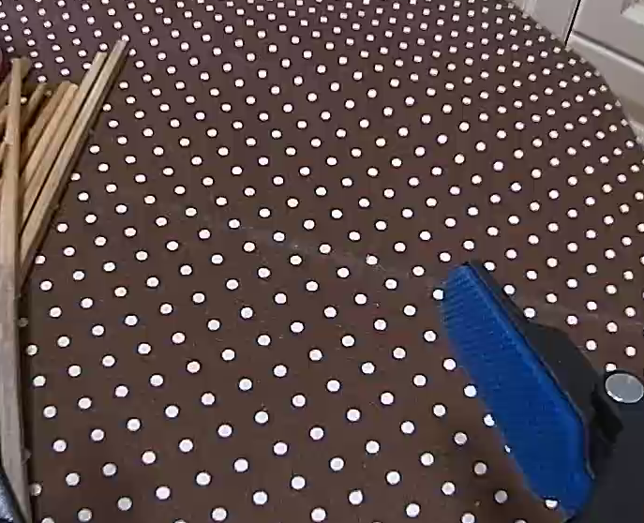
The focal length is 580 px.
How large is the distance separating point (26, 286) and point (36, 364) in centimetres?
3.2

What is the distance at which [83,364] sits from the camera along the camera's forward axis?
6.86 inches

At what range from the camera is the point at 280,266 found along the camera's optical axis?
0.20 metres

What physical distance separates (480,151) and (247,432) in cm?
14.9

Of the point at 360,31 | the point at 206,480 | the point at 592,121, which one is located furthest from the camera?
the point at 360,31

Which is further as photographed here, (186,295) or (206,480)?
(186,295)

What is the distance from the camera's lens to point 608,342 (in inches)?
7.58

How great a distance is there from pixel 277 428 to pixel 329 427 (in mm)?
15

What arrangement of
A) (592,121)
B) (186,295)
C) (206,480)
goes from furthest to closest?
(592,121), (186,295), (206,480)

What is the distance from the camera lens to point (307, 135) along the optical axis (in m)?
0.24

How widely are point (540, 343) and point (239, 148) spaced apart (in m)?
0.17

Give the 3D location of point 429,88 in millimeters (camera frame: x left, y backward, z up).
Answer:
(-52, -261, 78)

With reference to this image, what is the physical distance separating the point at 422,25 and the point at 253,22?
0.09m

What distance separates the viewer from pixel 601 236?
218 millimetres

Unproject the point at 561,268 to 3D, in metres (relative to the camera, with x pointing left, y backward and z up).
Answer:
(-0.092, -0.210, -0.007)

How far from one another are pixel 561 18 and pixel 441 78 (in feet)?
1.48

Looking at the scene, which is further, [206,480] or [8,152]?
[8,152]

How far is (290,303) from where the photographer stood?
19.4 cm

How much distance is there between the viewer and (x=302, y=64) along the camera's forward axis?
0.26 metres

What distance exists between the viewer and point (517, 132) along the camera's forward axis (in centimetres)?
24.7

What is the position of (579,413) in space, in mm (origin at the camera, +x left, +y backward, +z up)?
(-38, -78, -24)

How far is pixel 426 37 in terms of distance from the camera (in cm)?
28.2

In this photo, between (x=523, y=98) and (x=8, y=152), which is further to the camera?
(x=523, y=98)
